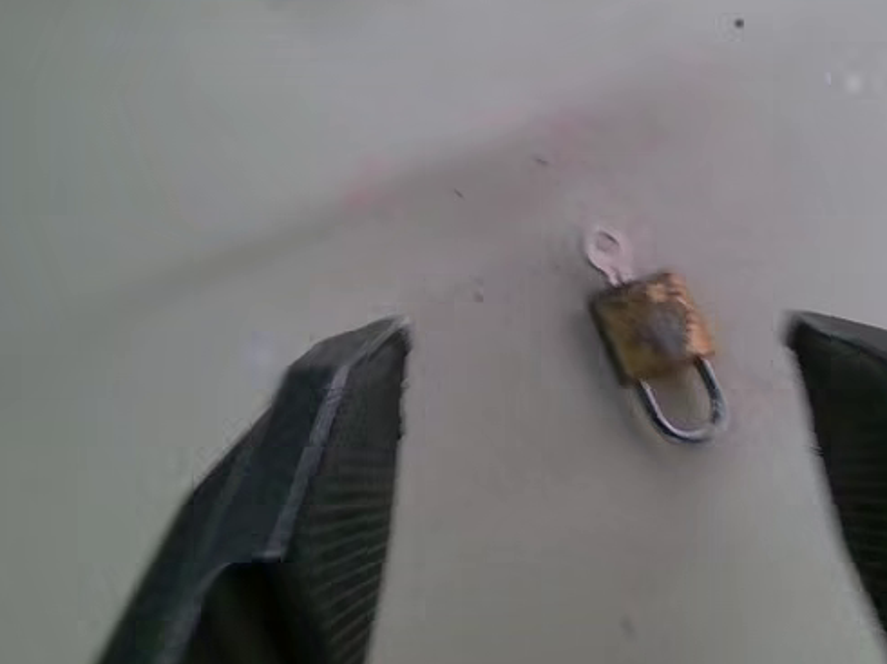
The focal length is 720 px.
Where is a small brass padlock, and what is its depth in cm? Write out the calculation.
Location: (652, 328)
Edge pixels: (609, 230), (701, 442)
Apparent size = sqrt((701 - 609)^2 + (442 - 230)^2) = 231 px
Actual size: about 5.8 cm
Distance = focal length * actual size / apparent size = 720 * 5.8 / 231 = 18.1 cm
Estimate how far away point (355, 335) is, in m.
0.091
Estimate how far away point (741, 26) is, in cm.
22.2
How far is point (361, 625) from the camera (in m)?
0.072
